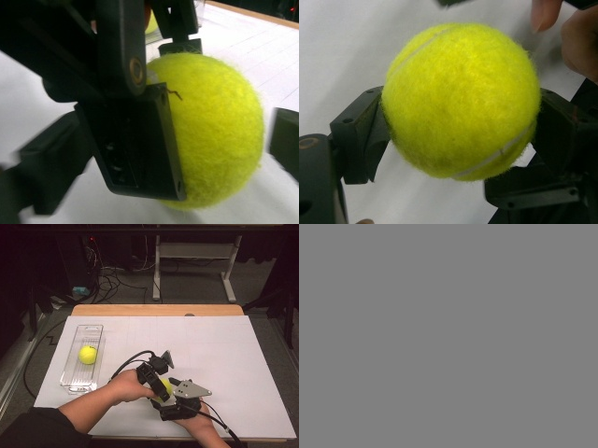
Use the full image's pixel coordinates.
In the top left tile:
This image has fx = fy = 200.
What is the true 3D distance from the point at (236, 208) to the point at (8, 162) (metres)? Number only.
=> 0.177
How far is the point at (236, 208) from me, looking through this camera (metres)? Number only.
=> 0.131
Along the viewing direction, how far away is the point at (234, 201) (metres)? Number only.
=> 0.135
